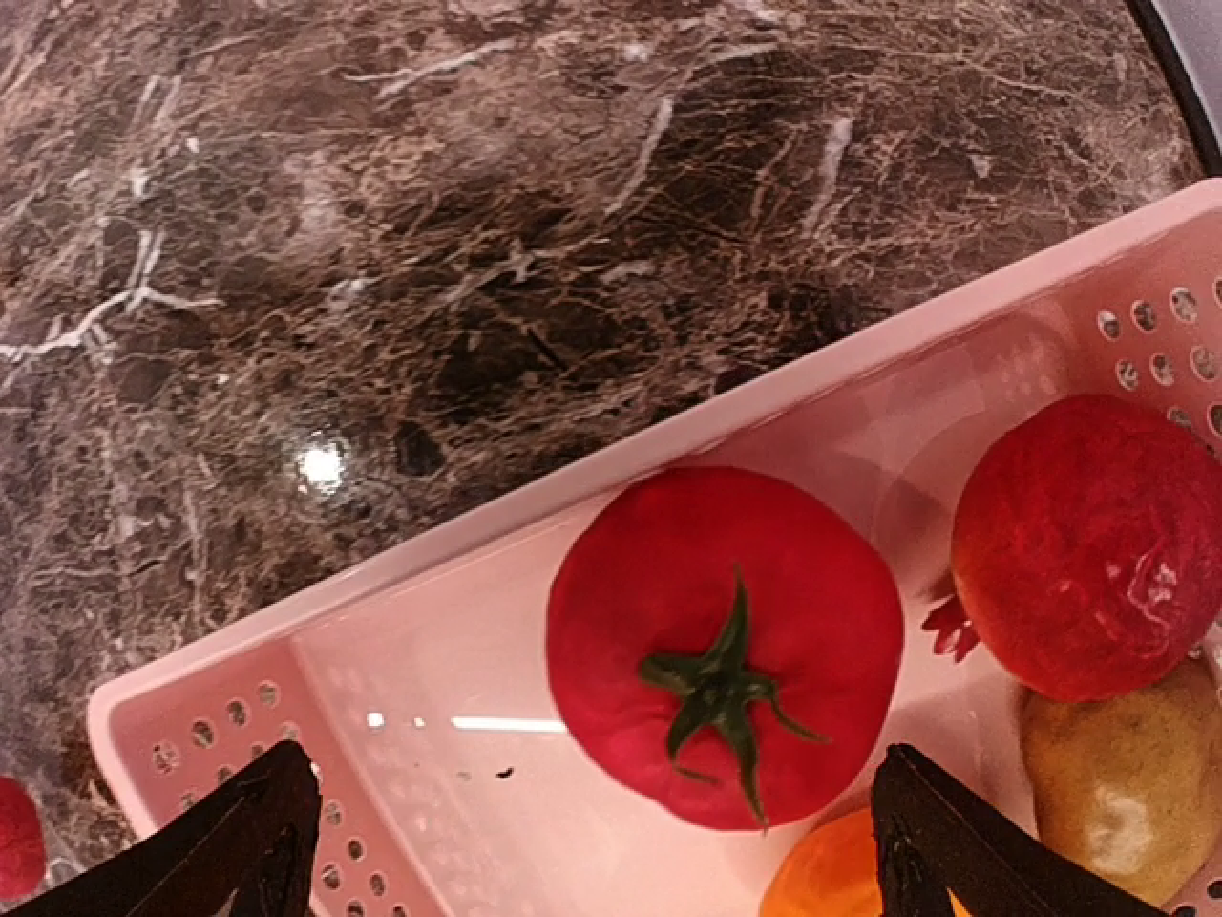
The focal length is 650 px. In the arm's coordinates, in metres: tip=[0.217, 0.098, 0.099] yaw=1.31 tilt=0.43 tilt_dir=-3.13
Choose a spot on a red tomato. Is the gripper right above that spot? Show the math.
Red tomato: at (728, 621)
Where the gripper would land: (613, 718)
Offset right in the image ≈ 0.021 m
Offset up in the image ≈ 0.022 m
Image right, in the arm's axes = (cos(yaw), sin(yaw)) = (cos(1.31), sin(1.31)) = (0.258, 0.966)
Image up, in the arm's axes = (-sin(yaw), cos(yaw)) = (-0.966, 0.258)
Move = offset right · image right + offset up · image up = 0.021 · (0.258, 0.966) + 0.022 · (-0.966, 0.258) = (-0.016, 0.026) m
Goal = tip + move = (0.217, 0.098) + (-0.016, 0.026) = (0.201, 0.124) m
Distance to move = √((-0.016)² + 0.026²) = 0.031 m
Lined up (within 0.02 m)? 0.031 ≥ 0.02, so no
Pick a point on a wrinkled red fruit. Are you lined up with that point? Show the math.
Wrinkled red fruit: at (1089, 520)
Where the gripper would land: (613, 718)
Offset right in the image ≈ 0.097 m
Offset up in the image ≈ 0.038 m
Image right, in the arm's axes = (cos(yaw), sin(yaw)) = (cos(1.31), sin(1.31)) = (0.258, 0.966)
Image up, in the arm's axes = (-sin(yaw), cos(yaw)) = (-0.966, 0.258)
Move = offset right · image right + offset up · image up = 0.097 · (0.258, 0.966) + 0.038 · (-0.966, 0.258) = (-0.012, 0.104) m
Goal = tip + move = (0.217, 0.098) + (-0.012, 0.104) = (0.205, 0.202) m
Distance to move = √((-0.012)² + 0.104²) = 0.105 m
Lined up (within 0.02 m)? 0.105 ≥ 0.02, so no
